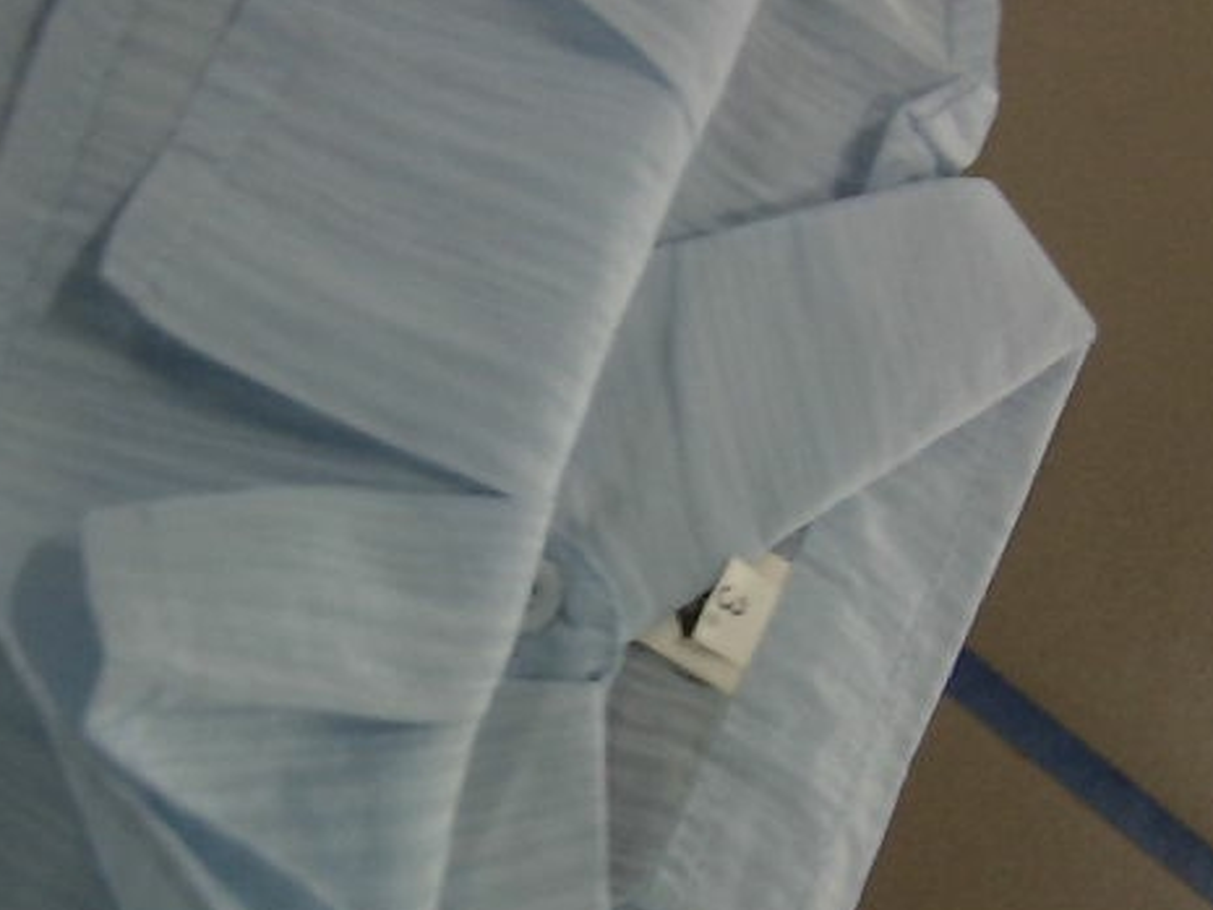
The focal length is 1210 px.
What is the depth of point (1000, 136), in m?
0.241
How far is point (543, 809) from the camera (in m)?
0.178
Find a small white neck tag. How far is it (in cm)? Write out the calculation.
Pixel: (736, 611)
Edges: (685, 668), (743, 560)
Size in pixels = sqrt((743 - 685)**2 + (668 - 560)**2) = 123 px
True size ~ 2.0 cm
Depth = focal length * true size / size in pixels = 1210 * 2.0 / 123 = 19.7 cm
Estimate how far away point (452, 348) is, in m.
0.168
